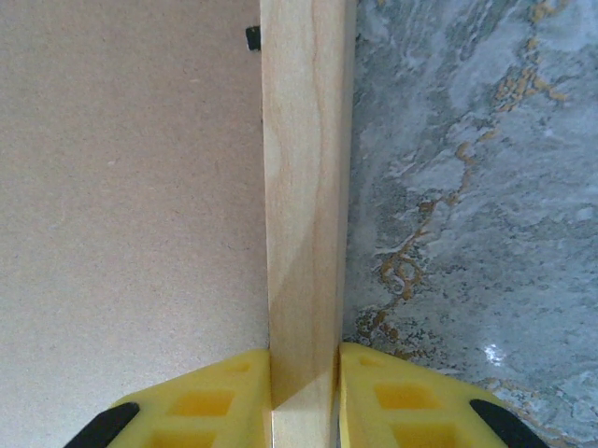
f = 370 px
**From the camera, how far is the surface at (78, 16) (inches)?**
roughly 3 in

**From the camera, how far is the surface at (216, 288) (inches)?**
roughly 4 in

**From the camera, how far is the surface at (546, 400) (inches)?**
roughly 3 in

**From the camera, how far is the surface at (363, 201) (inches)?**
roughly 3 in

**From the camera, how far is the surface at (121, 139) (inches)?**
roughly 4 in

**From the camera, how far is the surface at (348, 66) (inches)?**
roughly 3 in

